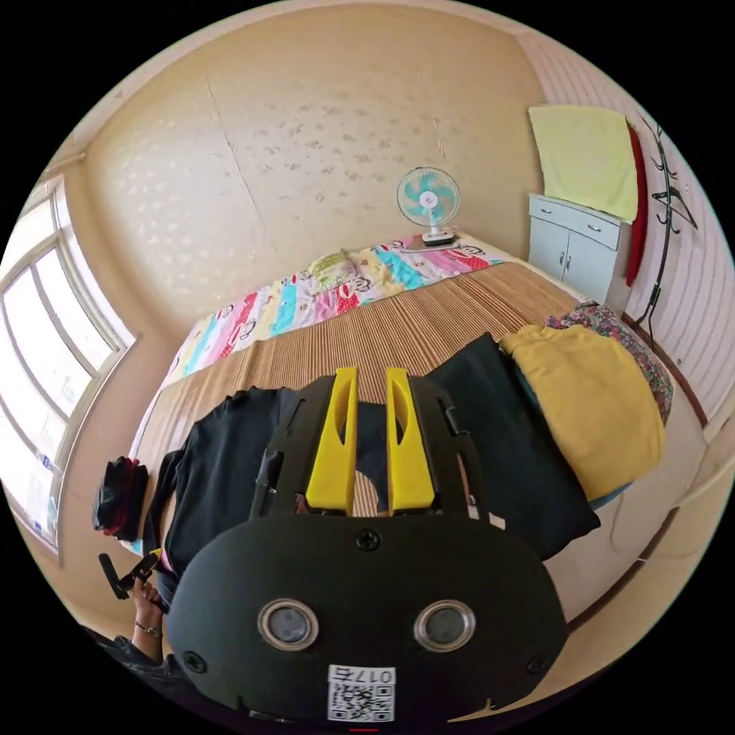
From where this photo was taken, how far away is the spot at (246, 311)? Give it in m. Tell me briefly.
Depth: 1.3 metres.
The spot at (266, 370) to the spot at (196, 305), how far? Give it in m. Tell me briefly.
Around 1.3 metres.
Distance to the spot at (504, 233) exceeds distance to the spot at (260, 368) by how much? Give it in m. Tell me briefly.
by 0.6 metres
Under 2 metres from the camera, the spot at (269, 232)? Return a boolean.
True
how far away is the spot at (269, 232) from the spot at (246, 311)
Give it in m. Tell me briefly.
Estimated: 0.6 metres.
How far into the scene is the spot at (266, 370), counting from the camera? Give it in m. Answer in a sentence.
I'd say 0.8 metres.
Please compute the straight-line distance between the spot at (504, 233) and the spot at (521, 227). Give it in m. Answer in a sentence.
It's about 0.2 metres.
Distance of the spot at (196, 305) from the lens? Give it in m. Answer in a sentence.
It's 1.4 metres away.
